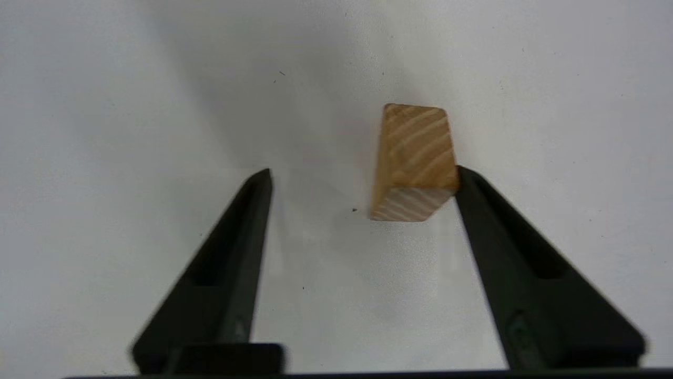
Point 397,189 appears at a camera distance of eleven centimetres.
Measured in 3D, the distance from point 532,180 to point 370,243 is eight centimetres.
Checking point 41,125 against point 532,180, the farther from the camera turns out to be point 532,180.
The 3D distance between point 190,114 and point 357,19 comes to seven centimetres.
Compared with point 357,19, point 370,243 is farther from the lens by three centimetres.
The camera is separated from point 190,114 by twelve centimetres.
